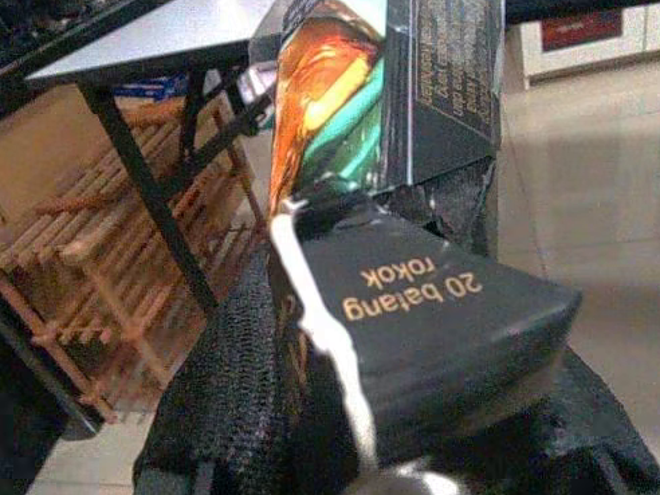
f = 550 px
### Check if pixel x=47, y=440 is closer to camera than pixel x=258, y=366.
no

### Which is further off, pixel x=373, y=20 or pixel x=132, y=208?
pixel x=132, y=208

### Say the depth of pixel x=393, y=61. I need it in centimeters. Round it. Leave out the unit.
8

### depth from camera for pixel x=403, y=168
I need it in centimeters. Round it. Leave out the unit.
7

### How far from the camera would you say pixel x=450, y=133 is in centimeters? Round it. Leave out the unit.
7

